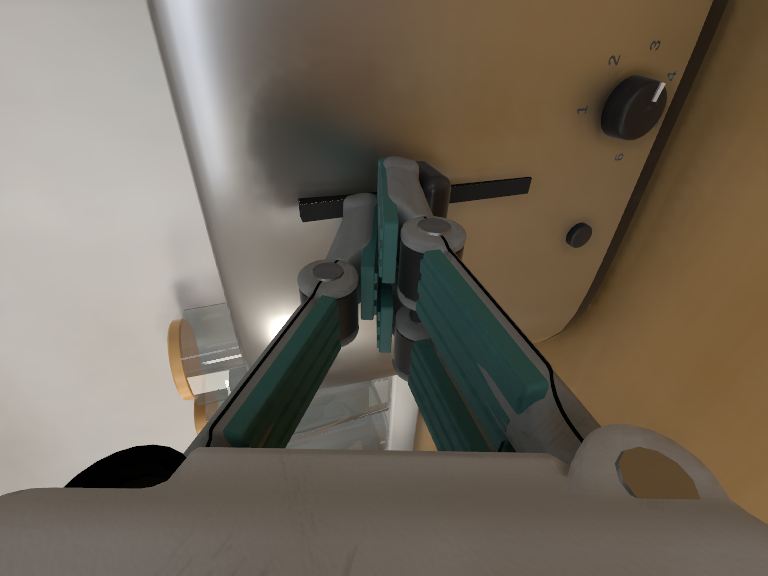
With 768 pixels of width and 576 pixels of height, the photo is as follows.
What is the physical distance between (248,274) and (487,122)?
111 mm

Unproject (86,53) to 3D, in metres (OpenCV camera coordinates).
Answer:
(-0.258, -0.203, 0.334)

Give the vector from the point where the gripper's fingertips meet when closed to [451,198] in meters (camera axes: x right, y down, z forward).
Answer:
(0.029, -0.020, 0.028)

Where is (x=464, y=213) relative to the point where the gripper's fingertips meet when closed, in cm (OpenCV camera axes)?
(3.7, -1.5, 3.7)

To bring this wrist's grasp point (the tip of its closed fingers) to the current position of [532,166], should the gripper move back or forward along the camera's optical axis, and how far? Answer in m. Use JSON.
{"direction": "forward", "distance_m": 0.034}

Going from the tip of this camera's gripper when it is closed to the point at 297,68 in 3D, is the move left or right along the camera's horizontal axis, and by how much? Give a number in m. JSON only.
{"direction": "left", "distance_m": 0.025}

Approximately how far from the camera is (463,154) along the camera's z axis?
0.150 metres

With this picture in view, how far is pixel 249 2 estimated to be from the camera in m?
0.106

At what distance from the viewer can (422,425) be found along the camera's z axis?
2.025 feet

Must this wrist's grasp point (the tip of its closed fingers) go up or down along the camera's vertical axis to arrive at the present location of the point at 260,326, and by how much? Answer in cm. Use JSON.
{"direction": "down", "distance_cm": 3.4}

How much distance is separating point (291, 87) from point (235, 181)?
37mm

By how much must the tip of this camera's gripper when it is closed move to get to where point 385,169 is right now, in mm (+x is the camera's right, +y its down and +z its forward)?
(2, -20, -10)

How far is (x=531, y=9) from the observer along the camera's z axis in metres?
0.128

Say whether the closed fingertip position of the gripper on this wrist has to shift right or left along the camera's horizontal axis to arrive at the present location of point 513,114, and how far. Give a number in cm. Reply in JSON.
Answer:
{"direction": "right", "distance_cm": 5.1}

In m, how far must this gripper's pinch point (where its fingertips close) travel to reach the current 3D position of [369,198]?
0.014

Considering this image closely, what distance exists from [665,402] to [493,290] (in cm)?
11.8

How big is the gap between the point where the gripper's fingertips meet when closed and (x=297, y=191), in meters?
0.036

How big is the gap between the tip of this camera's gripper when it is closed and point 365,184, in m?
0.027

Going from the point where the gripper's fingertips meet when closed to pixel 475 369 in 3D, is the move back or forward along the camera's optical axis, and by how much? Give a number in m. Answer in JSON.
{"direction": "back", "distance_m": 0.065}

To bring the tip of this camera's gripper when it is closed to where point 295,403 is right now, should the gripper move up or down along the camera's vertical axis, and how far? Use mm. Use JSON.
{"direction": "down", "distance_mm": 39}
